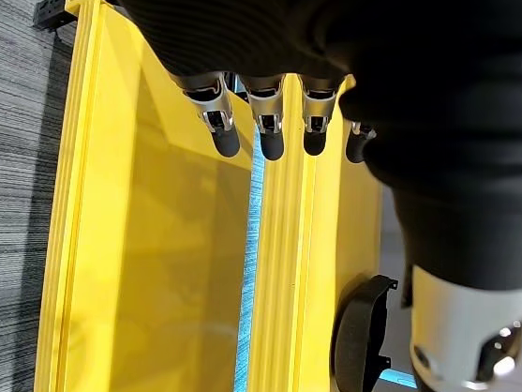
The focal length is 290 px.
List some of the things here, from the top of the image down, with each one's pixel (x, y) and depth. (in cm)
black plastic part: [314, 143], 17.8 cm
black plastic part: [227, 143], 15.8 cm
black plastic part: [355, 143], 16.0 cm
black plastic part: [272, 144], 17.5 cm

